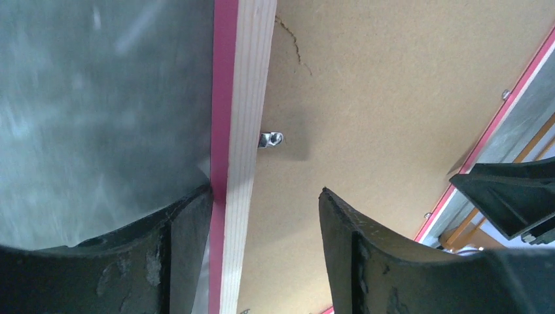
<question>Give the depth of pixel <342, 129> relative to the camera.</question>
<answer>18.5 cm.</answer>
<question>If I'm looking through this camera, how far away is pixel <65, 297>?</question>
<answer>5.1 cm.</answer>
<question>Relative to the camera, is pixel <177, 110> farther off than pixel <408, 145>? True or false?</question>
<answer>False.</answer>
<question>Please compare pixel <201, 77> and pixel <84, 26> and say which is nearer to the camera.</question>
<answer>Pixel <84, 26>.</answer>
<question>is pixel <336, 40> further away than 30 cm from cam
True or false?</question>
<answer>False.</answer>
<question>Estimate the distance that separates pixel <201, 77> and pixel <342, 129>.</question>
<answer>10.2 cm.</answer>
